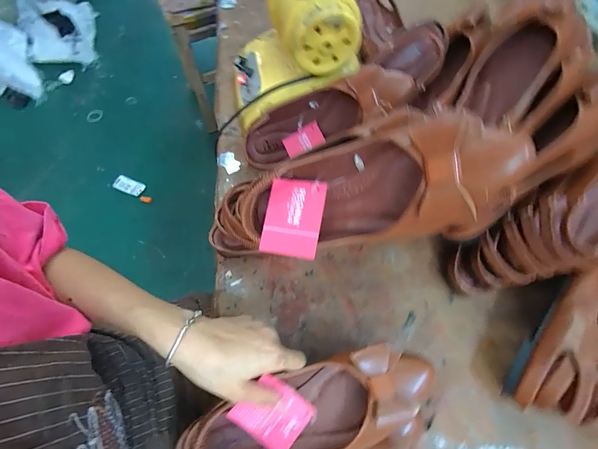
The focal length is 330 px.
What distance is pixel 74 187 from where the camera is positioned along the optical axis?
1.286m

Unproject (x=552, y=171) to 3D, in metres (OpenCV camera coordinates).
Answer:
(0.284, -0.060, 0.364)

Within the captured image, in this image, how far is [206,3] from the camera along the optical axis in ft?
3.318

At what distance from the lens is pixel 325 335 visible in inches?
16.35

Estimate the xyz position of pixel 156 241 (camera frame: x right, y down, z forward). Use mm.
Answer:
(-540, 64, 1229)

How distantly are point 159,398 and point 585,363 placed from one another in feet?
1.529

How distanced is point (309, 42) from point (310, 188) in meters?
0.233

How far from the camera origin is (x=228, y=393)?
0.296m

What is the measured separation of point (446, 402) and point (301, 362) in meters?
0.191

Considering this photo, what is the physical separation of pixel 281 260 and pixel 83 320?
0.237m

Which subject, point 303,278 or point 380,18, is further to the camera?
point 380,18

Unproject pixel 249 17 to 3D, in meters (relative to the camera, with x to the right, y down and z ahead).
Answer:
(-0.104, -0.434, 0.681)

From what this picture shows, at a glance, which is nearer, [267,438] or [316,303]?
[267,438]

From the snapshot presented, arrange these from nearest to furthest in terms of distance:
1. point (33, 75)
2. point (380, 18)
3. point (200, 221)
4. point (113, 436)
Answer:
point (113, 436), point (380, 18), point (200, 221), point (33, 75)

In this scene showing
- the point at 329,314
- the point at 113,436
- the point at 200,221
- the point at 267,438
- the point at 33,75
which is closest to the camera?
the point at 113,436

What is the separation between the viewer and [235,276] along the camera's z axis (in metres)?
0.448

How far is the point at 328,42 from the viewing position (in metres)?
0.431

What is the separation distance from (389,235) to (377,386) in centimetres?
14.9

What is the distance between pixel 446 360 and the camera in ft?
1.314

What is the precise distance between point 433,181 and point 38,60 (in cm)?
228.2

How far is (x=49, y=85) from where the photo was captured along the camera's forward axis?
5.403ft

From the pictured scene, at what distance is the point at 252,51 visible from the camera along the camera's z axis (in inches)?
21.55

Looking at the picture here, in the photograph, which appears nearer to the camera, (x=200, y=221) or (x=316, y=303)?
(x=316, y=303)
